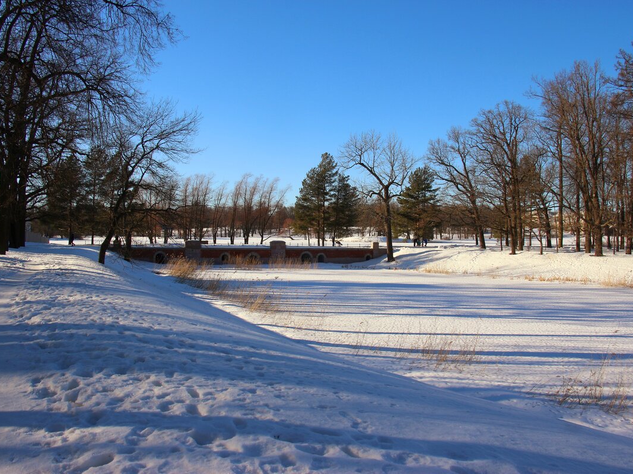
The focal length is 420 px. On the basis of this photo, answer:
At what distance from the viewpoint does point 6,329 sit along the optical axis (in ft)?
18.8

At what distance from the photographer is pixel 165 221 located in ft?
66.4

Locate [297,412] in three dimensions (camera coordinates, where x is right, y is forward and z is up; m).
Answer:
(-0.16, 3.58, -1.48)

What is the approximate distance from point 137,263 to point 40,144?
1740 cm

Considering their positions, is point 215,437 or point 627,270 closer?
point 215,437

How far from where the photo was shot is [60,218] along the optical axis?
112ft

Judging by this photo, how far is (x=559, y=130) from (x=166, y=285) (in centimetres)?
2722

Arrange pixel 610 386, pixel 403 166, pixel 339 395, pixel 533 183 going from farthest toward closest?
pixel 403 166 > pixel 533 183 > pixel 610 386 > pixel 339 395

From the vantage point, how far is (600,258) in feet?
89.0

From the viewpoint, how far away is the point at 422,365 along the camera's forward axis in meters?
7.61

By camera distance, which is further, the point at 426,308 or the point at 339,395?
the point at 426,308

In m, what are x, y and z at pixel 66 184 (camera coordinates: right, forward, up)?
(-8.46, 14.44, 1.78)

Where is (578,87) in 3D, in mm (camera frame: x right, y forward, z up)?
(17100, 27664, 9783)

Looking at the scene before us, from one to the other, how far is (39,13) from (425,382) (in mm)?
12797

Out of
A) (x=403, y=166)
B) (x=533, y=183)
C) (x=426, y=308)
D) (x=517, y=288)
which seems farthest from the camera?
(x=403, y=166)

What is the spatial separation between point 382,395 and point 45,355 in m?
3.62

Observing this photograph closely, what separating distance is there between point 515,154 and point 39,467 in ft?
123

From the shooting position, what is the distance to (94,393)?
3639 mm

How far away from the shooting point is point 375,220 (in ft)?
195

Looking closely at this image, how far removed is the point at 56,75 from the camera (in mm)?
11224

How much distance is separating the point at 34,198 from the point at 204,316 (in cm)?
2560

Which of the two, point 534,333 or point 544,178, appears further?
point 544,178

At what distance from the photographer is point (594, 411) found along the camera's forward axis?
18.3ft
